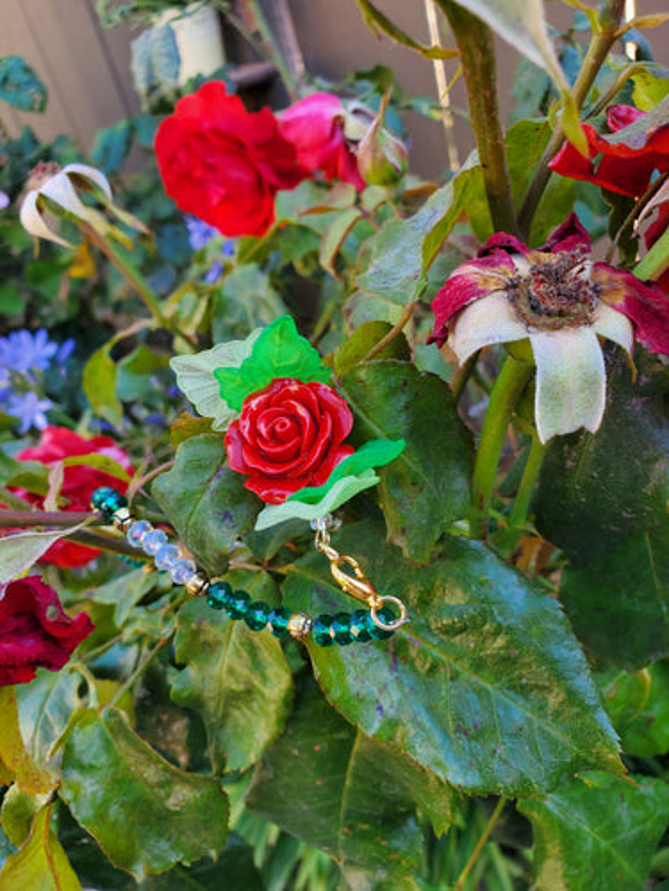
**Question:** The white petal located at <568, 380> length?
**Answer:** 0.8 inches.

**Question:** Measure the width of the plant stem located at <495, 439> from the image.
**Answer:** 0.2 inches.

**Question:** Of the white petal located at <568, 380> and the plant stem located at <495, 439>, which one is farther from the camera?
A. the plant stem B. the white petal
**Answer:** A

